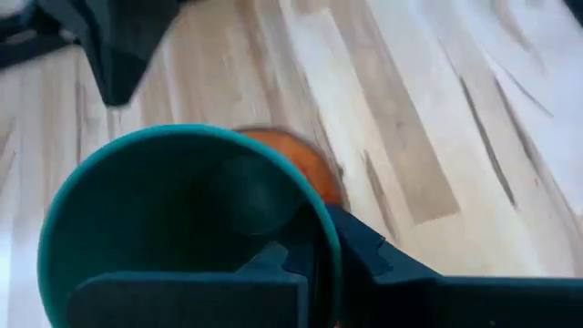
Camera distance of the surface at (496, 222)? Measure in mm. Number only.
258
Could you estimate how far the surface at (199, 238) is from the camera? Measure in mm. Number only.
139
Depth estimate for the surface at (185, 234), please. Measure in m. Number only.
0.134
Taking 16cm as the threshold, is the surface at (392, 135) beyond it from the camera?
Yes.
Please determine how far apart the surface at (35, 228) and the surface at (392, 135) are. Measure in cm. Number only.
46.1
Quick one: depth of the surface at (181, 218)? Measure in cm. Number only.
13.3
